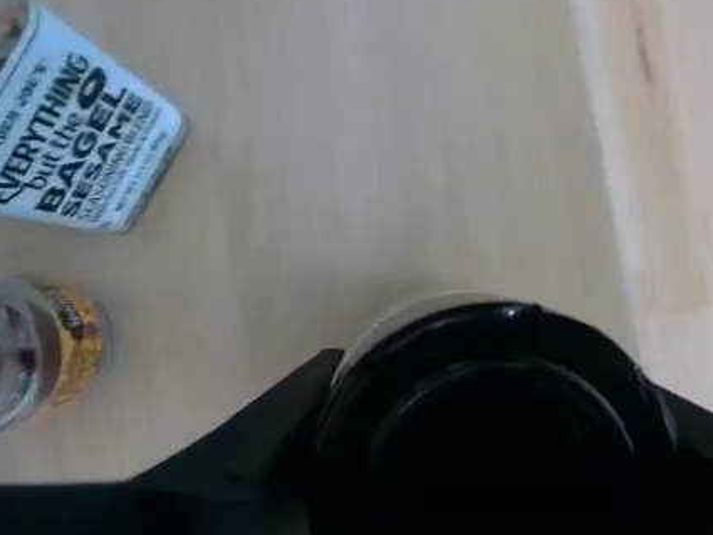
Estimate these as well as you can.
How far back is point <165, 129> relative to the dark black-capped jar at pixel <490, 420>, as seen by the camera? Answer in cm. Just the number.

9

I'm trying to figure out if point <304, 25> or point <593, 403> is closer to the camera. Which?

point <593, 403>

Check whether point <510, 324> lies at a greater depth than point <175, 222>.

no

